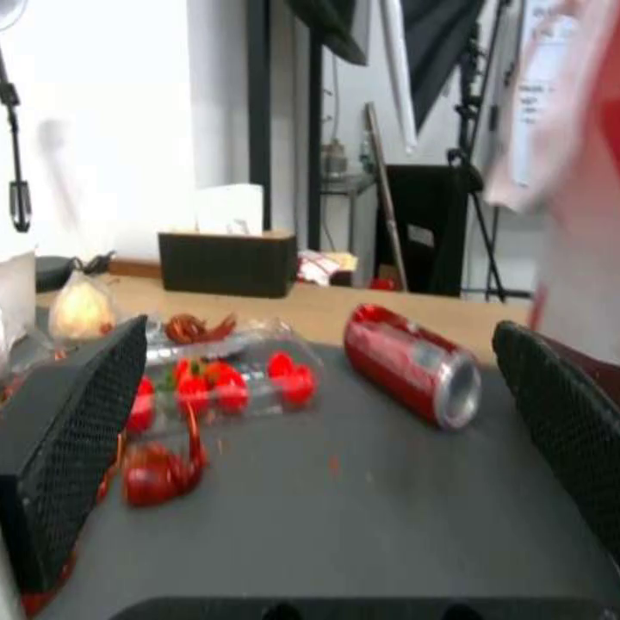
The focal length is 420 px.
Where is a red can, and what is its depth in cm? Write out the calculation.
Pixel: (412, 362)
Edges: (346, 325), (479, 405)
Size in pixels = √((479 - 346)² + (405 - 325)²) = 155 px
Real size ≈ 14.7 cm
Depth = focal length · real size / size in pixels = 420 · 14.7 / 155 = 39.8 cm
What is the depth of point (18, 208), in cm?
77.6
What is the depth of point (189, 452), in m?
0.34
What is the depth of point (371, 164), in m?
2.59
